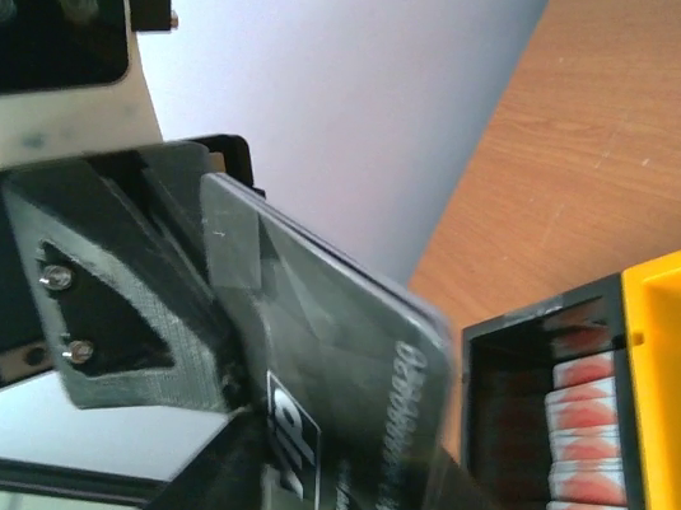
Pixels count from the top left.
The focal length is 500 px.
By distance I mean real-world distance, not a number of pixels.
What's the straight distance from pixel <619, 422> over to pixel <7, 146>? Answer: 24.7 centimeters
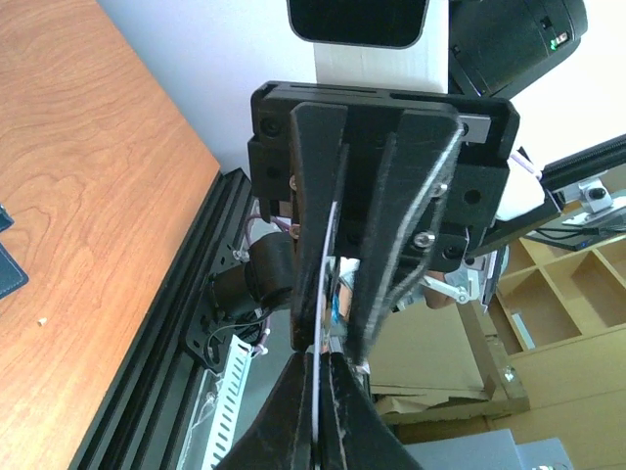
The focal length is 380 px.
What's the straight distance from pixel <592, 298> over to pixel <523, 224>? Answer: 392.1 centimeters
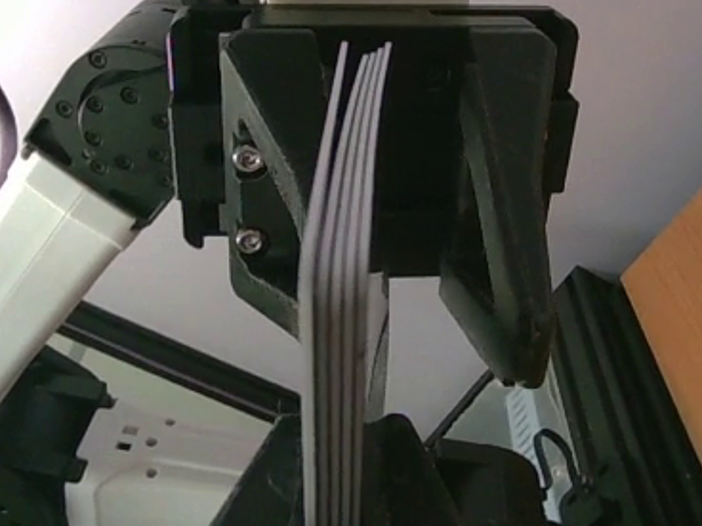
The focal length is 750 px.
What's the straight distance from pixel <626, 313> over to pixel <340, 475>? Answer: 58.2 centimeters
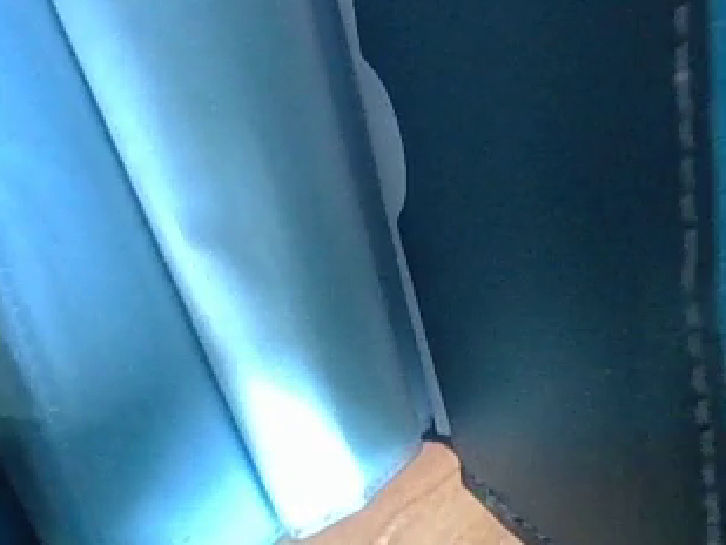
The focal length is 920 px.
What's the straight distance from pixel <304, 229> over to pixel <62, 351>? Answer: 3.3 centimeters
